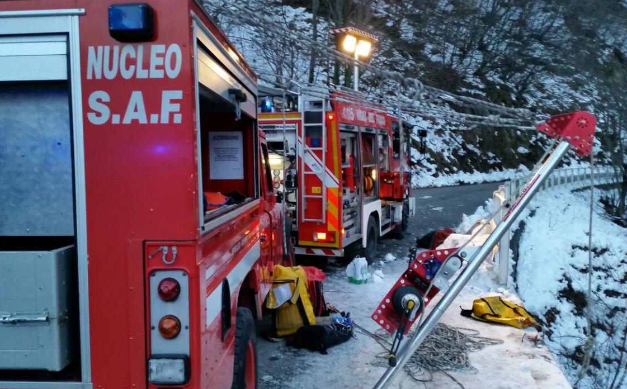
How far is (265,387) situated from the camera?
4668 millimetres

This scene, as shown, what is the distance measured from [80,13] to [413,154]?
86.4 ft

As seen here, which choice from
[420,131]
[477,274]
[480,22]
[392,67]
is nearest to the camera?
[477,274]

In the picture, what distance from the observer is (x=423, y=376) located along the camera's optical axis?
4869 millimetres

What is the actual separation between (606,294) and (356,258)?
605 centimetres

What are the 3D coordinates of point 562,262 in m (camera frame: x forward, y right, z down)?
(11.38, 5.52, 1.51)

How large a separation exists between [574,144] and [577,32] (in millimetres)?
20833

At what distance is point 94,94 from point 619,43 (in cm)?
1884

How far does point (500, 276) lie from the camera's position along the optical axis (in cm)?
765

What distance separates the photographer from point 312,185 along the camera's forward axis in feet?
27.3

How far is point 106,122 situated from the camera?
2367mm

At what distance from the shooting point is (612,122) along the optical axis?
48.0 ft

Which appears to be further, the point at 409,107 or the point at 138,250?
the point at 409,107

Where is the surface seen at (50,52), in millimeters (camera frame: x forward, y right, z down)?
(2361, -1215, -654)

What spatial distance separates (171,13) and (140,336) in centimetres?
150

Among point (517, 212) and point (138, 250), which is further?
point (517, 212)

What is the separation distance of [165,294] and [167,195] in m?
0.45

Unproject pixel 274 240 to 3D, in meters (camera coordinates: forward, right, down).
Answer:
(5.63, -0.42, 0.51)

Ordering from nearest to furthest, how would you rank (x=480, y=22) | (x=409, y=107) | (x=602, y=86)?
(x=409, y=107)
(x=602, y=86)
(x=480, y=22)

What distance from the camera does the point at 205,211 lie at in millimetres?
2949

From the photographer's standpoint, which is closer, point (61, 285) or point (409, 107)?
point (61, 285)

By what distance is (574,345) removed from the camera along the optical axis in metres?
8.24

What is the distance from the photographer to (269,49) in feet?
55.0
